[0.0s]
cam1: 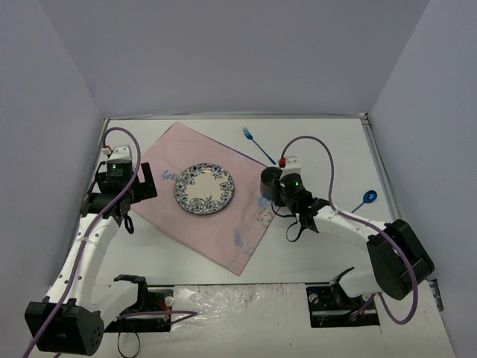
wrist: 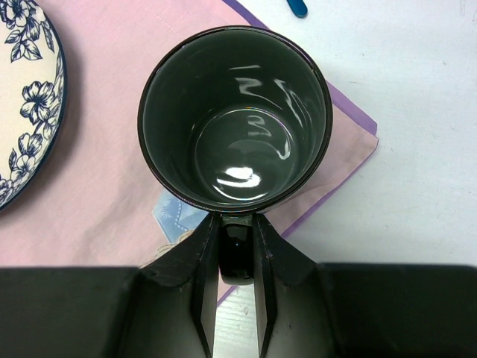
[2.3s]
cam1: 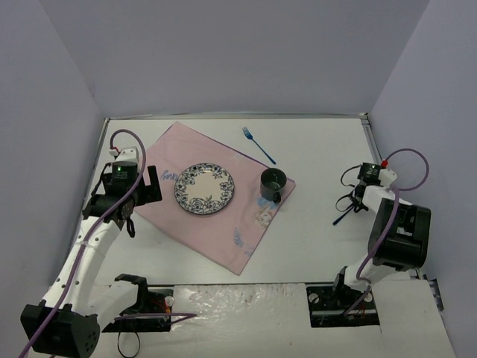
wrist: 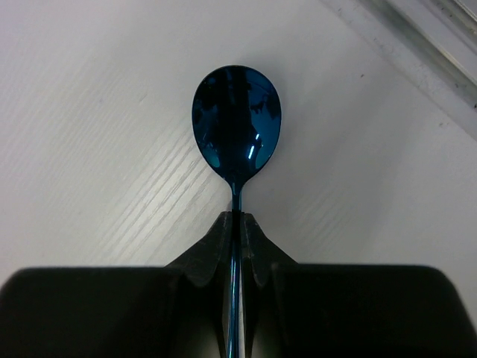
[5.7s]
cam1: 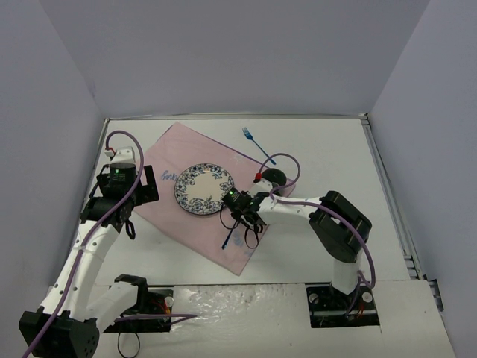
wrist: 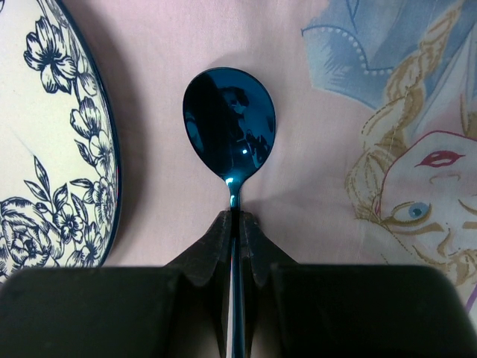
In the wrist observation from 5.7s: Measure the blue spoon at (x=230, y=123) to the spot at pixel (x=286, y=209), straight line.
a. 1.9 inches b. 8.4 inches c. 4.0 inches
a

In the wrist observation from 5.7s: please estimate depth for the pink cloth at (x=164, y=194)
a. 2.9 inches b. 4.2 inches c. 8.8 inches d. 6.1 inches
d

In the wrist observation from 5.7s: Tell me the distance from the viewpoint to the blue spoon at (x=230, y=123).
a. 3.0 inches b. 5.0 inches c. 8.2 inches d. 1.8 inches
b

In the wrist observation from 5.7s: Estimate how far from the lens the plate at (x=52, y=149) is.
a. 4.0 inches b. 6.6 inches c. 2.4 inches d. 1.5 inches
b

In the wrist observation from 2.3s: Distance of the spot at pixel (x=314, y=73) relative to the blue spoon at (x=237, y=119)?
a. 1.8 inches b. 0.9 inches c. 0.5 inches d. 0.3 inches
a

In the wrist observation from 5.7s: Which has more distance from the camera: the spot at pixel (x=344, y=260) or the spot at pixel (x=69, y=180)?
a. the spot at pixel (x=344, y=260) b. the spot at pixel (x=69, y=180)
b

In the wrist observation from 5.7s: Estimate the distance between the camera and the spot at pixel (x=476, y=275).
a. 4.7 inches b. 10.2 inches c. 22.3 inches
a

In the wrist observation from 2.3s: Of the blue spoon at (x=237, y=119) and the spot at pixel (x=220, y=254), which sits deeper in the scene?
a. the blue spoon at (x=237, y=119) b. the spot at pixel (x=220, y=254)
a

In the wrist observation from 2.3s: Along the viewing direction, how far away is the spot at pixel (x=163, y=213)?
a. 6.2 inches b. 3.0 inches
a

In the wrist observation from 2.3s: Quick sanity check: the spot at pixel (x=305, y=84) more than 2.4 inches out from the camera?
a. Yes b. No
a

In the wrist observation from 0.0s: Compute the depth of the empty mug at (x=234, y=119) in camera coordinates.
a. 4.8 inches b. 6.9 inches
b

